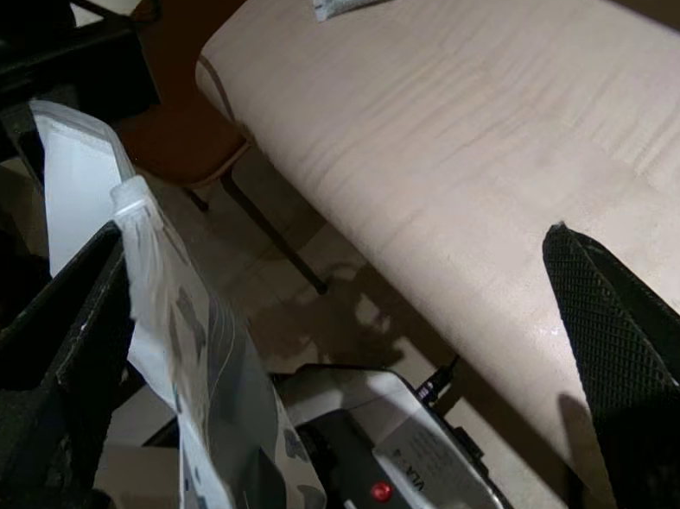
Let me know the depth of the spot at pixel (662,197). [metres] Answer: About 0.301 metres
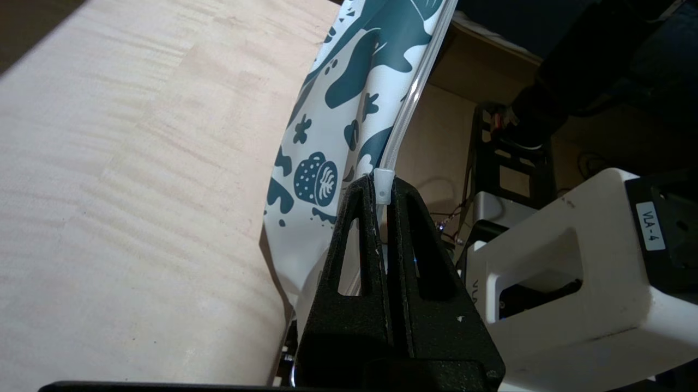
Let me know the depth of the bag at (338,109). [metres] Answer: About 0.162 metres
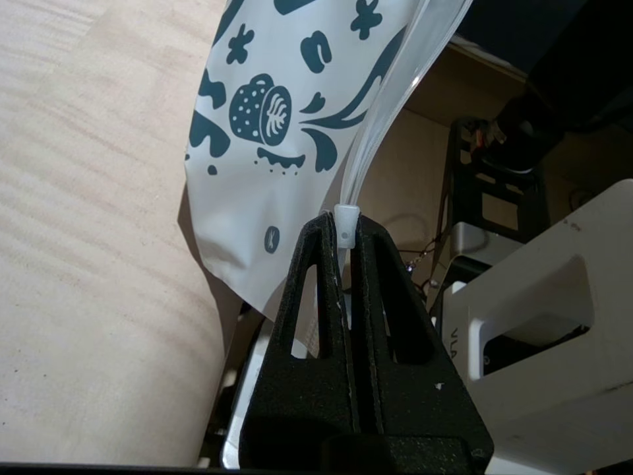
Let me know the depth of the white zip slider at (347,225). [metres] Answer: About 0.116 metres
